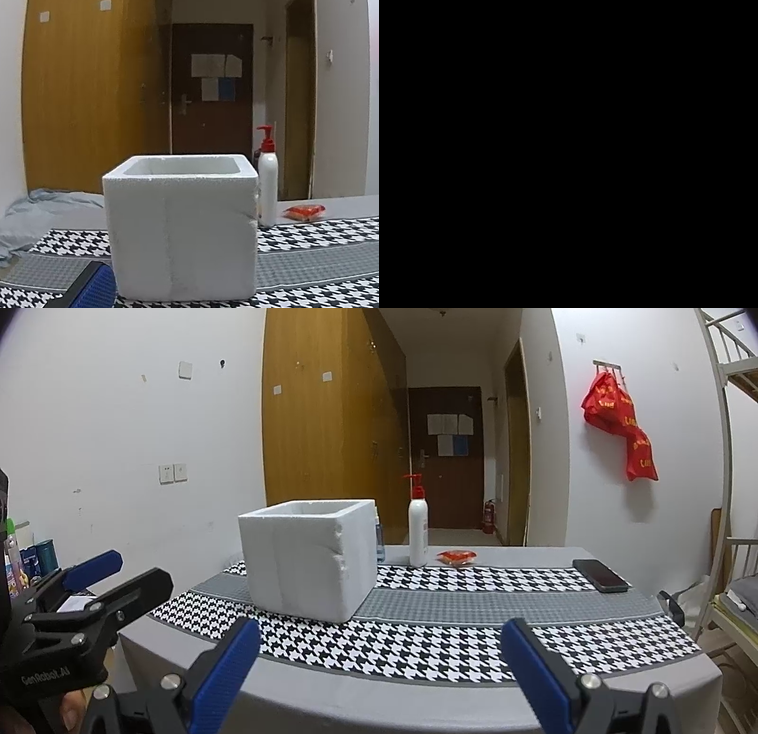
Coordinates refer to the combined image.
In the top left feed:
Compute the norm of the vector from the small red packet at 303,211 to the white foam box at 183,228. 1.2 feet
From where the camera sits, does the small red packet at 303,211 lie nearer than the spot at 51,215? (Y/N) Y
Could you check which is nearer to the camera, the white pump bottle at 267,185 or the white foam box at 183,228? The white foam box
Depth estimate for the spot at 212,93, please. 13.4 feet
distance the crumpled pale blue cloth at 34,217 and the white pump bottle at 267,185 4.0 feet
